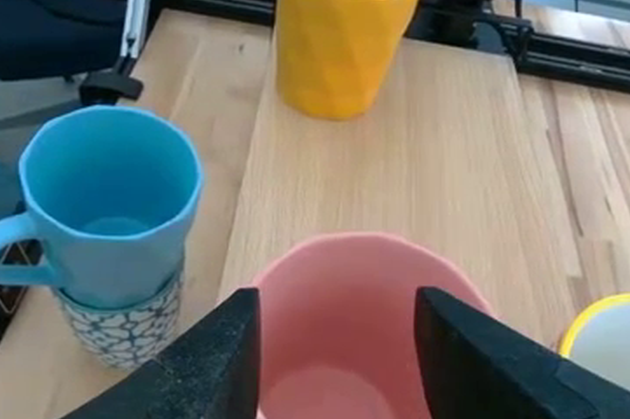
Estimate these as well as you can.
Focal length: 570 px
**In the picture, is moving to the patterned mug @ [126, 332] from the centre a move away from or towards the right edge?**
Away from

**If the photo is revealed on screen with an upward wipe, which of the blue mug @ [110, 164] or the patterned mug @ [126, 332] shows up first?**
The patterned mug

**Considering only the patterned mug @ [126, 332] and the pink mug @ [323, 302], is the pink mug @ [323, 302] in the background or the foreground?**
The foreground

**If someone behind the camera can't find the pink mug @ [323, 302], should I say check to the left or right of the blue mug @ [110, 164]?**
Right

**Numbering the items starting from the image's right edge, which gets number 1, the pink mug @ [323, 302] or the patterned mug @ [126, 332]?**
The pink mug

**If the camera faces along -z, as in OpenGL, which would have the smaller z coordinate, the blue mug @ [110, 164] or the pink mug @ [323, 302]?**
The blue mug

